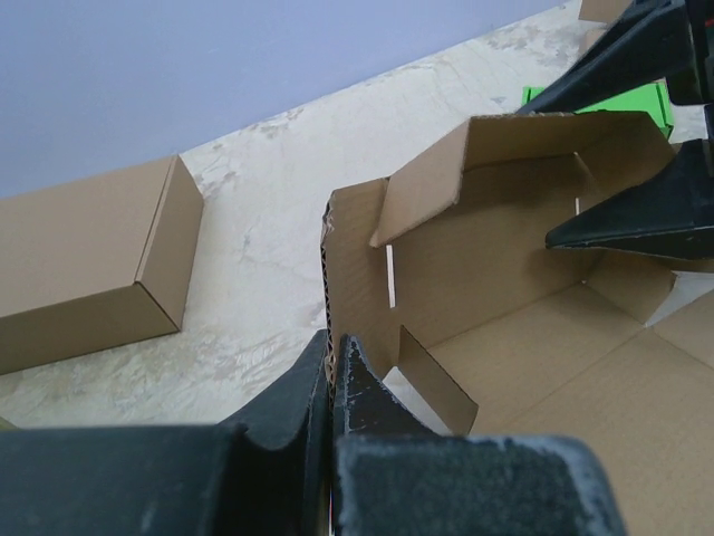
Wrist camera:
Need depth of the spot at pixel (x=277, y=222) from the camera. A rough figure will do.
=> 0.43 metres
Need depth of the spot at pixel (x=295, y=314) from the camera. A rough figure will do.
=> 0.34 metres
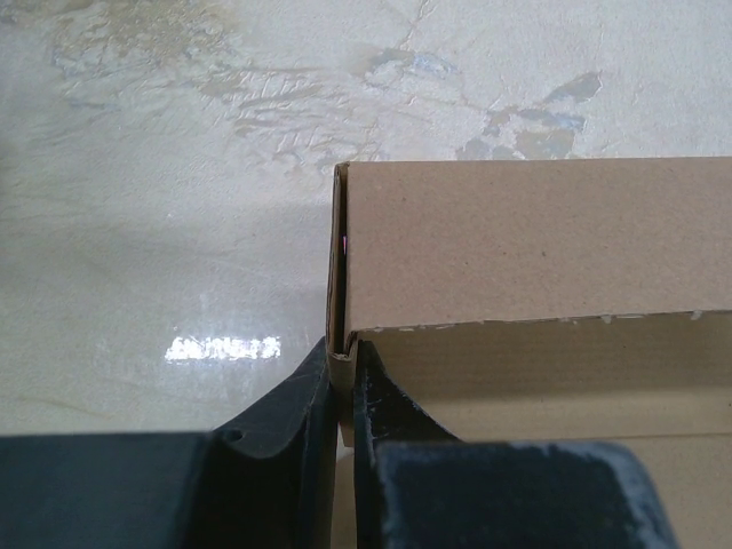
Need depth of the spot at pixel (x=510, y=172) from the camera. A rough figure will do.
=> 0.11 metres
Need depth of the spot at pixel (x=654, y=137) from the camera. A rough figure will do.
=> 0.22 metres
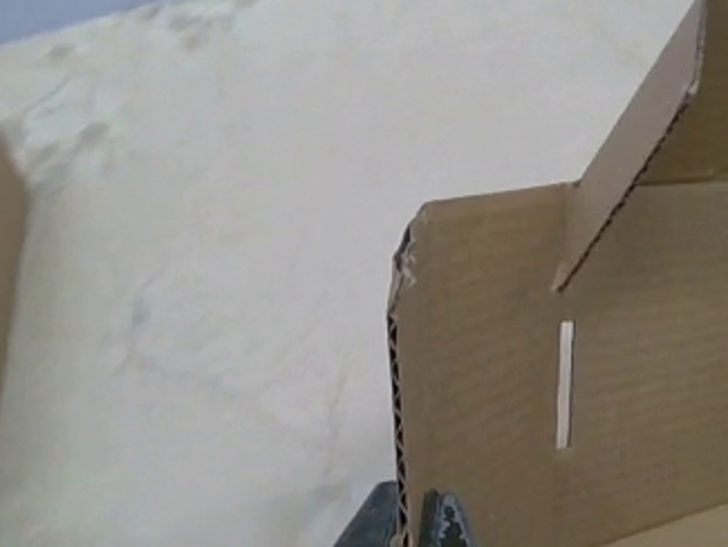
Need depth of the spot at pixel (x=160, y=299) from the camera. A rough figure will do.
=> 0.38 metres
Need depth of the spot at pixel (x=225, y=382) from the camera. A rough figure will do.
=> 0.35 metres
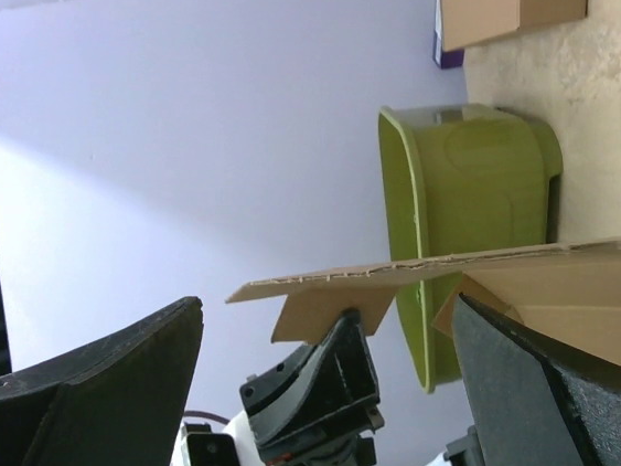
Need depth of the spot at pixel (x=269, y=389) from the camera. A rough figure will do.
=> 0.32 metres
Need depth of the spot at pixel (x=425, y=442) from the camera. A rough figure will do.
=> 0.81 metres
